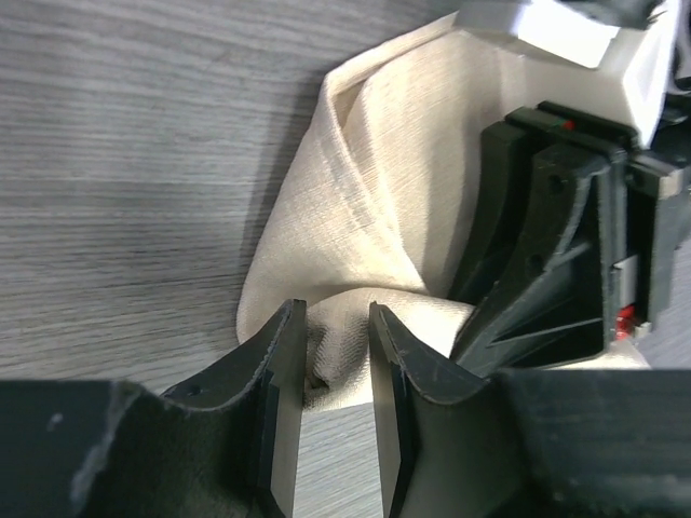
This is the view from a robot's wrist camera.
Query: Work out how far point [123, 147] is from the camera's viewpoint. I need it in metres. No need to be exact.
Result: 0.13 m
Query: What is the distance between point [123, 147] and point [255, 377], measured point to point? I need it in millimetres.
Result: 87 mm
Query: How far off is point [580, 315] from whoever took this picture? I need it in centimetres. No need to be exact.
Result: 17 cm
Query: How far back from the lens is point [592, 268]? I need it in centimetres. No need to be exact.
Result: 16 cm
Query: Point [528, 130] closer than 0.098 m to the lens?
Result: Nope
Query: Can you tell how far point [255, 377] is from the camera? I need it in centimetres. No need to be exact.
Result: 8 cm
